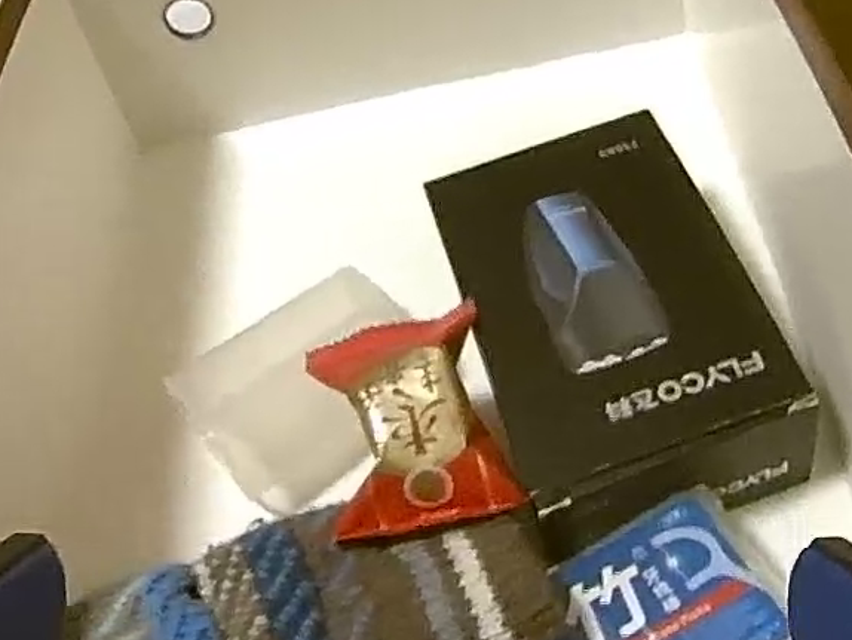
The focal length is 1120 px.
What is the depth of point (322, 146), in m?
0.449
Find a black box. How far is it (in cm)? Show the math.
Pixel: (640, 367)
Opposite edges: (489, 373), (753, 287)
Size in pixels = sqrt((753 - 489)^2 + (373 - 287)^2) = 278 px
Real size ≈ 7.6 cm
Distance from the camera = focal length * real size / size in pixels = 1120 * 7.6 / 278 = 30.6 cm
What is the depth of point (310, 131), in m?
0.456
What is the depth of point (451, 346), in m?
0.302
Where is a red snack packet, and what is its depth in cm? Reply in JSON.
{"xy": [443, 474], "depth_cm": 28.1}
